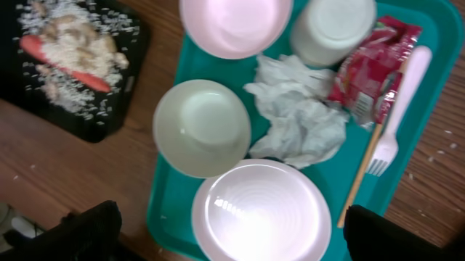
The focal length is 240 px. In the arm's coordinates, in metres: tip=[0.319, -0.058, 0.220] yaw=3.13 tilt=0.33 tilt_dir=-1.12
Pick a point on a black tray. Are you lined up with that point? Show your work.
Black tray: pixel (31, 100)
Spot straight below the gripper: (258, 130)
Offset right in the picture ≈ -0.355 m
Offset up in the picture ≈ 0.033 m
Picture right, in the arm's axes = (cos(yaw), sin(yaw)) = (cos(3.13), sin(3.13)) = (-1.000, 0.012)
Picture up, in the arm's axes = (-sin(yaw), cos(yaw)) = (-0.012, -1.000)
Move = offset right × picture right + offset up × picture up = -0.355 × (-1.000, 0.012) + 0.033 × (-0.012, -1.000) = (0.355, -0.037) m
New position = tip + move = (0.319, -0.058) + (0.355, -0.037) = (0.674, -0.095) m
Distance to move = √(0.355² + (-0.037)²) = 0.357 m
Lined up (within 0.02 m)? 0.357 ≥ 0.02, so no
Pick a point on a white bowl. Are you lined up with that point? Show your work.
White bowl: pixel (200, 117)
Spot straight below the gripper: (258, 130)
Offset right in the picture ≈ -0.077 m
Offset up in the picture ≈ 0.015 m
Picture right, in the arm's axes = (cos(yaw), sin(yaw)) = (cos(3.13), sin(3.13)) = (-1.000, 0.012)
Picture up, in the arm's axes = (-sin(yaw), cos(yaw)) = (-0.012, -1.000)
Move = offset right × picture right + offset up × picture up = -0.077 × (-1.000, 0.012) + 0.015 × (-0.012, -1.000) = (0.077, -0.016) m
New position = tip + move = (0.319, -0.058) + (0.077, -0.016) = (0.396, -0.074) m
Distance to move = √(0.077² + (-0.016)²) = 0.079 m
Lined up (within 0.02 m)? 0.079 ≥ 0.02, so no
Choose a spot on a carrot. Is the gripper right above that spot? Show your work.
Carrot: pixel (31, 42)
Spot straight below the gripper: (258, 130)
Offset right in the picture ≈ -0.312 m
Offset up in the picture ≈ 0.113 m
Picture right, in the arm's axes = (cos(yaw), sin(yaw)) = (cos(3.13), sin(3.13)) = (-1.000, 0.012)
Picture up, in the arm's axes = (-sin(yaw), cos(yaw)) = (-0.012, -1.000)
Move = offset right × picture right + offset up × picture up = -0.312 × (-1.000, 0.012) + 0.113 × (-0.012, -1.000) = (0.311, -0.117) m
New position = tip + move = (0.319, -0.058) + (0.311, -0.117) = (0.630, -0.175) m
Distance to move = √(0.311² + (-0.117)²) = 0.332 m
Lined up (within 0.02 m)? 0.332 ≥ 0.02, so no
